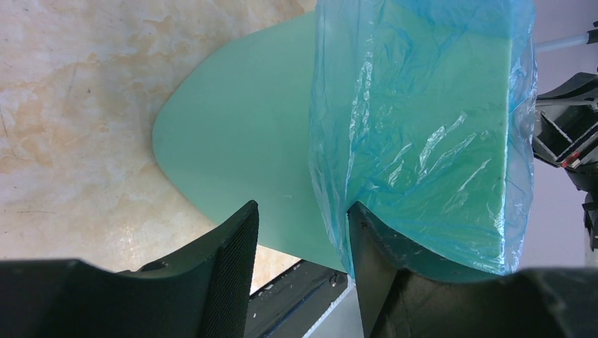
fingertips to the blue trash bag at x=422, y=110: 2.7 inches
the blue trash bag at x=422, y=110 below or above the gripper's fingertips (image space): above
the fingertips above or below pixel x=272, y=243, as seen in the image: above
